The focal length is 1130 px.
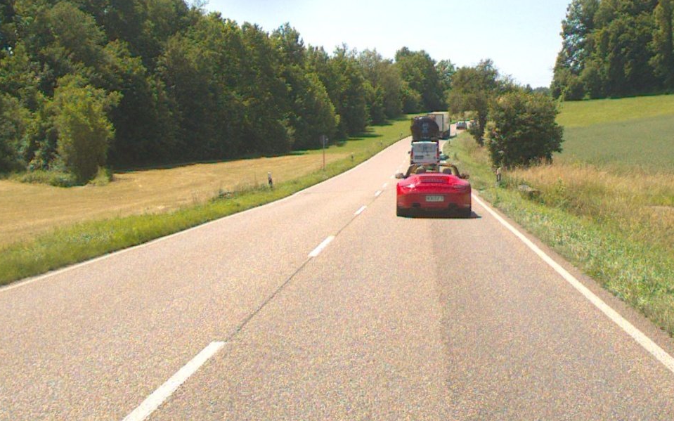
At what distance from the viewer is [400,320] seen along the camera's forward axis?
427 inches

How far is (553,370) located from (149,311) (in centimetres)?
531

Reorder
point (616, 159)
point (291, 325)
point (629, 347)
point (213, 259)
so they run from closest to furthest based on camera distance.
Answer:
point (629, 347) < point (291, 325) < point (213, 259) < point (616, 159)

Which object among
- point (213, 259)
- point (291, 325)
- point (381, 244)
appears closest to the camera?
point (291, 325)

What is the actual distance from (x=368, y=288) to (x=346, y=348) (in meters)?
4.12

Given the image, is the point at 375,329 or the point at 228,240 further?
the point at 228,240

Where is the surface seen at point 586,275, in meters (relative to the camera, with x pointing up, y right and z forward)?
(-0.83, 3.31, 14.88)

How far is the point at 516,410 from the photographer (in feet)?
22.6

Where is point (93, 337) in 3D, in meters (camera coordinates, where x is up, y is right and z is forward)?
(-1.07, -2.16, 10.52)

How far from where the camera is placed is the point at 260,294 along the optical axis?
43.4 ft

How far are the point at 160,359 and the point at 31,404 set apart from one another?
154 cm

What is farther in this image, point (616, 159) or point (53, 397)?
point (616, 159)

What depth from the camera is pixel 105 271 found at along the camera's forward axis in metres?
17.2

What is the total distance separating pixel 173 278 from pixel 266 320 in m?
4.82

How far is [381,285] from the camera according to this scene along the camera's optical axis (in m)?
13.9

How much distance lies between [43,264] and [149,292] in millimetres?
3804

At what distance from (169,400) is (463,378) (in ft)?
6.70

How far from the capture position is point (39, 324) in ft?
37.8

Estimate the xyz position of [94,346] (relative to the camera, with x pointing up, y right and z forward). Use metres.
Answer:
(-1.09, -2.04, 9.94)

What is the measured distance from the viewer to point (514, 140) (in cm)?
7526

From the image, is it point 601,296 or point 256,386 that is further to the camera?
point 601,296

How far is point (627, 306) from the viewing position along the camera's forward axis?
1175 cm

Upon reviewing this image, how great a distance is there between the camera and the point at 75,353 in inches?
380
